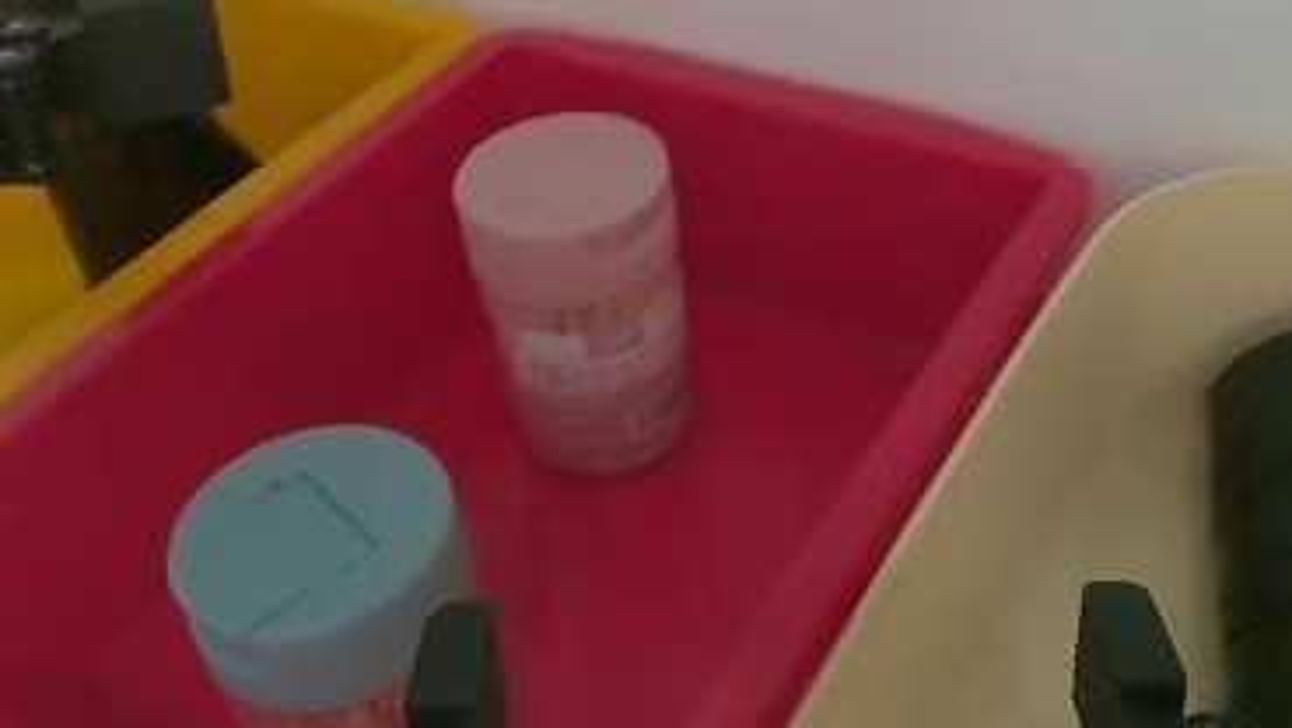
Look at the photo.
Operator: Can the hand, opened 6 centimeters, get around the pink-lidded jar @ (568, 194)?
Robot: yep
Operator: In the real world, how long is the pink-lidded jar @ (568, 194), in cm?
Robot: 8.9 centimeters
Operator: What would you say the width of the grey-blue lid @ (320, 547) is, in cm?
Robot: 4.6 centimeters
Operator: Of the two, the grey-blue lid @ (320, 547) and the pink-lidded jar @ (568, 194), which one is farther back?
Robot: the pink-lidded jar
